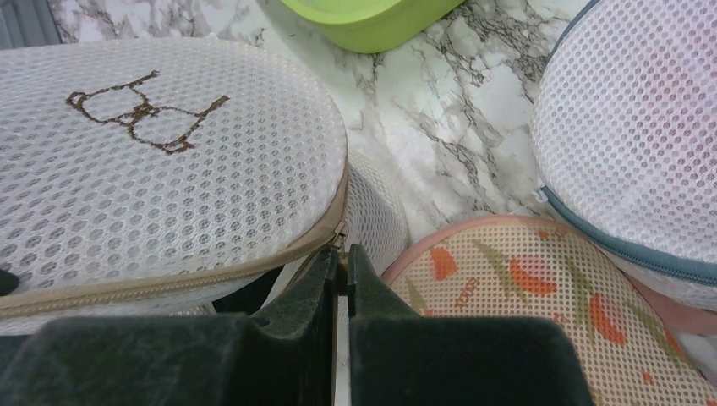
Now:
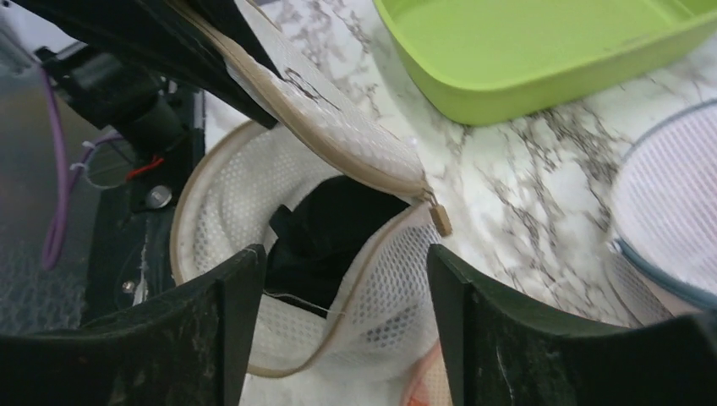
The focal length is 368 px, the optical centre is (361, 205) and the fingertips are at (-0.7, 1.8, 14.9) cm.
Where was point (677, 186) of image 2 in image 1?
[604, 99]
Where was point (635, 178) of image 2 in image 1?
[555, 100]
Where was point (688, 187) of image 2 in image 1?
[616, 97]
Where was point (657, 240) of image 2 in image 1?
[584, 183]
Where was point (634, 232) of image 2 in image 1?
[559, 177]
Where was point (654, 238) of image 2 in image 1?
[580, 182]
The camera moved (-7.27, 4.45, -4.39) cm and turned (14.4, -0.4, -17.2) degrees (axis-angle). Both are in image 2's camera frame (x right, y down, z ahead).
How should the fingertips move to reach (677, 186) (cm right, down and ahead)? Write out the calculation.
Same point in image 1: (604, 99)
Lens distortion: small
Without the rotation = (604, 99) rotated by (-14.4, 0.4, 17.2) degrees = (611, 268)
Disparity in y = 268 - 186 = 82 px
Pixels from centre = 268 - 205 = 63 px
Depth = (focal length * move down - pixels from centre * move ahead) / disparity = (368 * 4.45 - 63 * (-4.39)) / 82 = (1637.6 - (-276.57)) / 82 = 1914.17 / 82 = 23.3 cm
Right of the camera ≈ 20.4 cm
Down from the camera ≈ -1.2 cm
From the fingertips = (right, down, depth) - fingertips = (20.4, -1.2, 23.3) - (-0.7, 1.8, 14.9) = (21.1, -3.0, 8.4) cm
Is that point where the fingertips would close? no
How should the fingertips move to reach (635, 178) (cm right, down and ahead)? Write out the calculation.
Same point in image 1: (555, 100)
Lens distortion: small
Without the rotation = (555, 100) rotated by (-14.4, 0.4, 17.2) degrees = (563, 254)
Disparity in y = 254 - 178 = 76 px
Pixels from centre = 254 - 205 = 49 px
Depth = (focal length * move down - pixels from centre * move ahead) / disparity = (368 * 4.45 - 49 * (-4.39)) / 76 = (1637.6 - (-215.11)) / 76 = 1852.71 / 76 = 24.4 cm
Right of the camera ≈ 18.4 cm
Down from the camera ≈ -1.9 cm
From the fingertips = (right, down, depth) - fingertips = (18.4, -1.9, 24.4) - (-0.7, 1.8, 14.9) = (19.1, -3.7, 9.5) cm
Is that point where the fingertips would close? no
